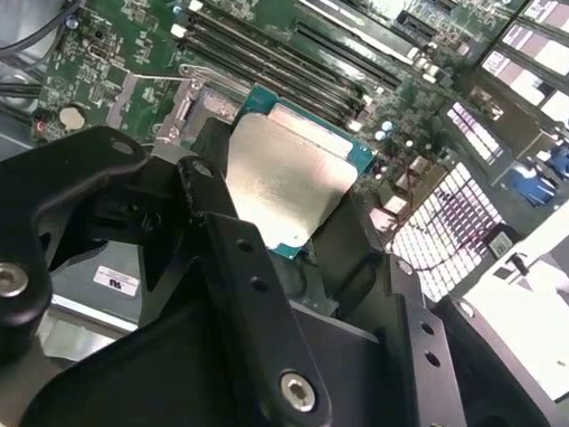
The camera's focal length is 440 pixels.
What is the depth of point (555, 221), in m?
0.221
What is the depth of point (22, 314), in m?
0.058
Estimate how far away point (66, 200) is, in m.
0.083
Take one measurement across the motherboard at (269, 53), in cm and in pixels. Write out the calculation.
Actual span ~ 32.3 cm
Opposite edges: (55, 53), (484, 53)
Apparent span = 484 - 55 = 429 px
